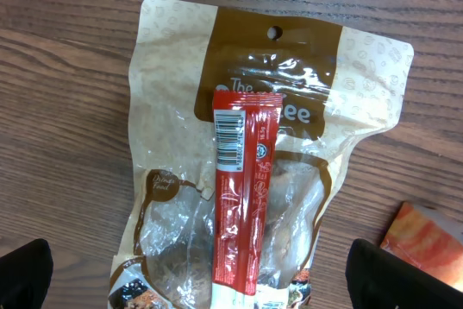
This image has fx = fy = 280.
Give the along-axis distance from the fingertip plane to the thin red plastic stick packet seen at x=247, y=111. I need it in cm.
6.4 centimeters
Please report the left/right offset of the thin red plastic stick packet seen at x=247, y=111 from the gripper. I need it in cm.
2.7 centimeters right
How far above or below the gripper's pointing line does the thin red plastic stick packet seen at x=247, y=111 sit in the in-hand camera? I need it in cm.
3.1 centimeters up
